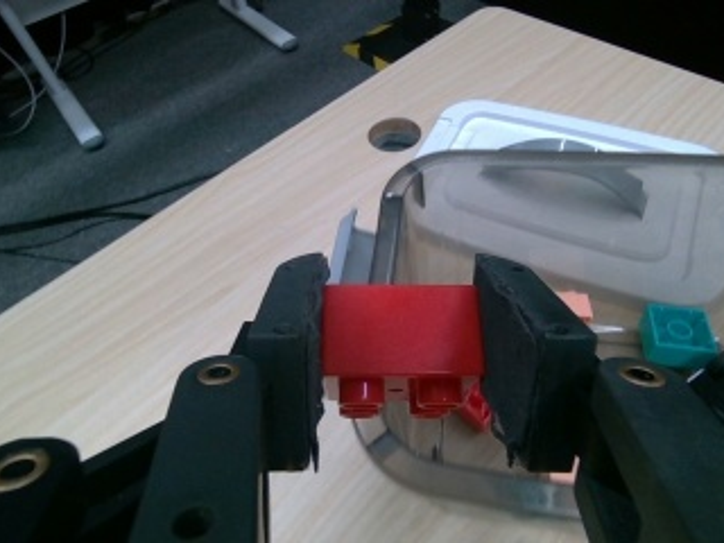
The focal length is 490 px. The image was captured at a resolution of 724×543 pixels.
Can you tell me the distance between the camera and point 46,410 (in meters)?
0.327

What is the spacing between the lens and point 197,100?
1631mm

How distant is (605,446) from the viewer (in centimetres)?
7.1

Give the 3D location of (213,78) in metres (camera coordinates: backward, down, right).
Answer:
(-1.711, -0.678, -0.519)

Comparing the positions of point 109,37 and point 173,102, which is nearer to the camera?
point 173,102

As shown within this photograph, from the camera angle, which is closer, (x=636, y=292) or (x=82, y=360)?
(x=636, y=292)

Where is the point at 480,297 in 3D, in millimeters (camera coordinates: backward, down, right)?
(-102, 5, 25)

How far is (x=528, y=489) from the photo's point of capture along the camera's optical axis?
154 mm

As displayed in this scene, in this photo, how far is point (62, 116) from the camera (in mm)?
1655

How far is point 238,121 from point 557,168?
145.2cm

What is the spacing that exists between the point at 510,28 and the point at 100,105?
1576mm

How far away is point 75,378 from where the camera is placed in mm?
340

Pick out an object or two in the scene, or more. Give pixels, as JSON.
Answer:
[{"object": "clear bin", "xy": [566, 170]}]

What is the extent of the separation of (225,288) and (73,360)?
11.8cm

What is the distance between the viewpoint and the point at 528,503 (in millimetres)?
153

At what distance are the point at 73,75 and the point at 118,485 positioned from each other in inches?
85.12

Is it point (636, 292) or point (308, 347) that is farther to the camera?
point (636, 292)

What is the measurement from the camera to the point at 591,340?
0.074m
